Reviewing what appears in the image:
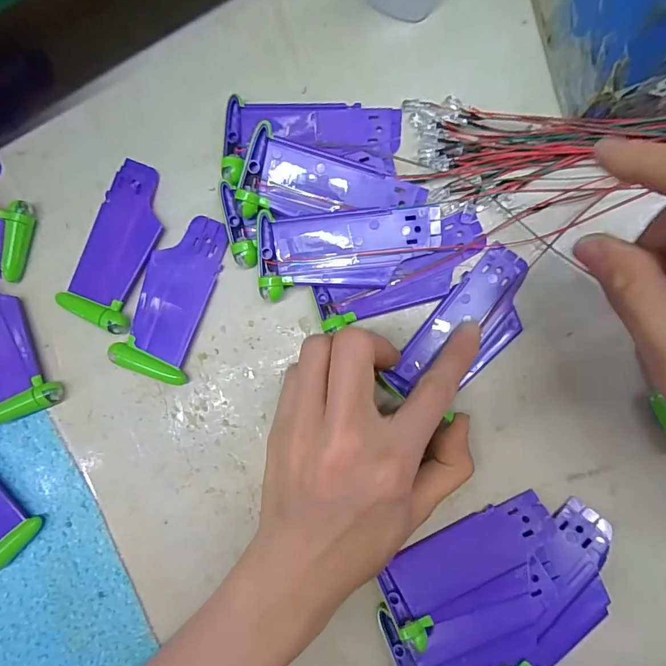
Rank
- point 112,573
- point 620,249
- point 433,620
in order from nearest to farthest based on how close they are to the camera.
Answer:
point 620,249 < point 433,620 < point 112,573

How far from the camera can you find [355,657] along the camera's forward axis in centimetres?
21.2

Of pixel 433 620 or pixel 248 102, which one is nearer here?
pixel 433 620

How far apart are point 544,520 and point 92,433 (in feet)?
0.801

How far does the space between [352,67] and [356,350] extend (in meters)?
0.156

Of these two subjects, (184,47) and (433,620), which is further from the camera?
(184,47)

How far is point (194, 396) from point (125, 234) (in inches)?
3.81

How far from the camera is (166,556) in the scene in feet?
0.724

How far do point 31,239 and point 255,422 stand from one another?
0.547ft

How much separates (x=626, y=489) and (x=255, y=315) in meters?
0.206

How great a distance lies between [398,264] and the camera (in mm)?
216

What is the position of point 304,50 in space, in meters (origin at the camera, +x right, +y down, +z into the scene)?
(-0.016, -0.148, 0.233)

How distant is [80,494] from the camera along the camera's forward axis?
0.224 metres

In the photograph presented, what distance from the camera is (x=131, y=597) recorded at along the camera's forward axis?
219 mm

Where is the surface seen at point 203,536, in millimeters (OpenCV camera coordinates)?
(-72, 114, 221)

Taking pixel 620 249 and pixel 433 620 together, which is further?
pixel 433 620

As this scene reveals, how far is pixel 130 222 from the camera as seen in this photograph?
0.754 ft

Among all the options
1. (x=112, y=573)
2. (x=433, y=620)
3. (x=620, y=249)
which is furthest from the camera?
(x=112, y=573)

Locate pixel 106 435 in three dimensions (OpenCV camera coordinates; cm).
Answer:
(-13.0, 5.9, 22.9)

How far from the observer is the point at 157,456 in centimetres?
22.6

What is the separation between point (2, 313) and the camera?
227 mm

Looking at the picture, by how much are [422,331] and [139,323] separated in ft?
0.497

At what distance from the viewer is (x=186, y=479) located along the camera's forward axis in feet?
0.730
